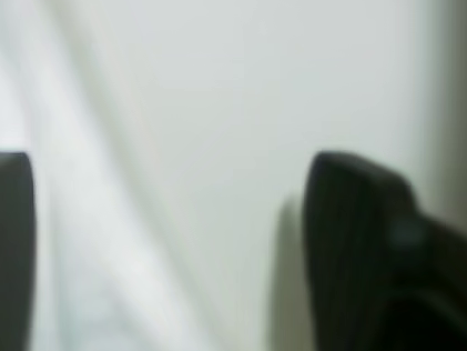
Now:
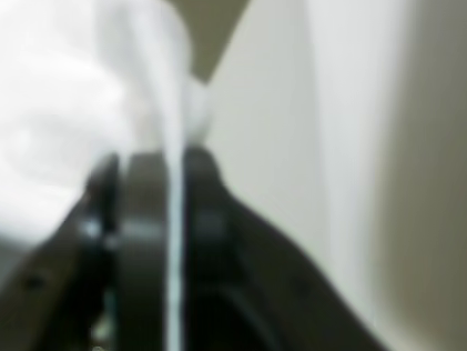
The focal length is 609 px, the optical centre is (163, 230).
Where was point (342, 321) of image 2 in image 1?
on the gripper
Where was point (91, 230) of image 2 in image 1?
on the gripper
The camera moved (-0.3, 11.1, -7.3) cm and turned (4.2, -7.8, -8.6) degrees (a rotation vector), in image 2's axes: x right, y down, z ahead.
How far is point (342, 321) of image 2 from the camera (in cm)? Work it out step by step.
Same point in image 1: it moves with the camera, so can't triangulate
Estimated depth ≈ 7.6 cm
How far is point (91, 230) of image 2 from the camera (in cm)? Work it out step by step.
Same point in image 1: it moves with the camera, so can't triangulate
Estimated depth ≈ 9.6 cm
